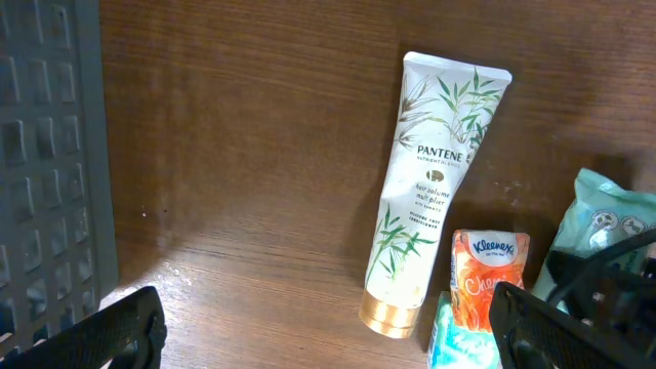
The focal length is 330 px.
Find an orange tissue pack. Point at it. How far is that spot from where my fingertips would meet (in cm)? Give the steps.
Where the fingertips would meet: at (325, 303), depth ≈ 9.5 cm
Orange tissue pack: at (488, 251), depth ≈ 25.0 cm
Ahead = object depth - fingertip depth = 25.0 - 9.5 = 15.5 cm
Right of the fingertips ≈ 12.1 cm
Down from the fingertips ≈ 1.6 cm
Straight-line distance = √(ahead² + right² + down²) = √(15.5² + 12.1² + 1.6²) = 19.7 cm
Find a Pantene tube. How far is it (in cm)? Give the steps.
Pixel: (452, 92)
Opposite edges: (404, 336), (459, 62)
Apparent size = √((459 - 404)² + (336 - 62)²) = 279 px
Actual size ≈ 21.2 cm
Depth = focal length · actual size / apparent size = 330 · 21.2 / 279 = 25.1 cm
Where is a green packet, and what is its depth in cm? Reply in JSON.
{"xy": [611, 211], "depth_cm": 21.9}
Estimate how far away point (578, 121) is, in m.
0.247
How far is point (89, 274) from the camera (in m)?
0.287
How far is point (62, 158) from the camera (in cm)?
23.9
